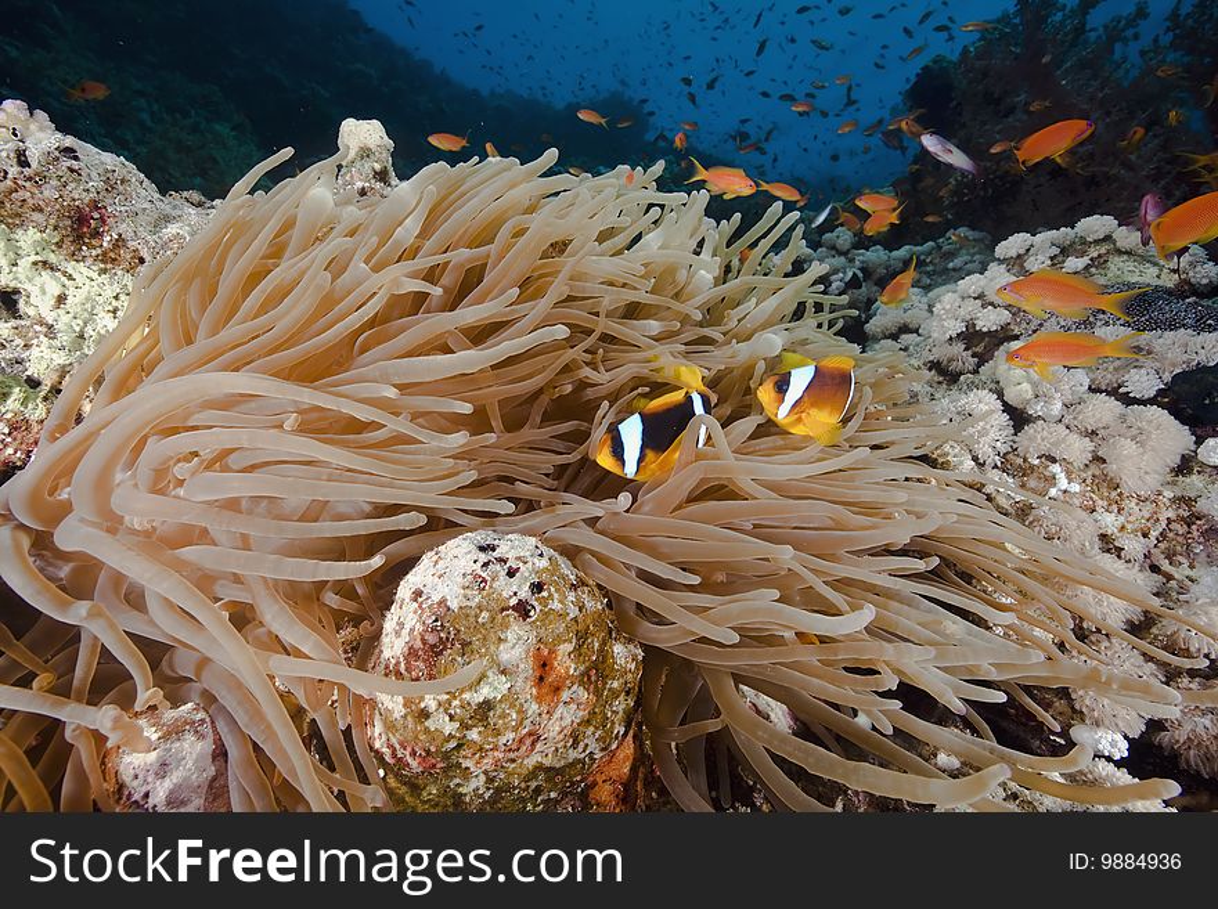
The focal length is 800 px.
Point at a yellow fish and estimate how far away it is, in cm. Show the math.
Pixel: (1063, 295)
Endpoints: (997, 291), (1143, 292)
Size in the image = sqrt((1143 - 997)^2 + (292 - 291)^2) = 146 px
Physical size: about 9.1 cm
Depth = focal length * physical size / size in the image = 800 * 9.1 / 146 = 49.9 cm
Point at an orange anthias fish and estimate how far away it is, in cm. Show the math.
Pixel: (1067, 352)
Endpoints: (1006, 359), (1141, 335)
Size in the image = sqrt((1141 - 1006)^2 + (359 - 335)^2) = 137 px
Physical size: about 7.5 cm
Depth = focal length * physical size / size in the image = 800 * 7.5 / 137 = 43.8 cm
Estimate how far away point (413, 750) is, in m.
0.215
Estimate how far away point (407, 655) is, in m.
0.213
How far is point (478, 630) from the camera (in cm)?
21.0
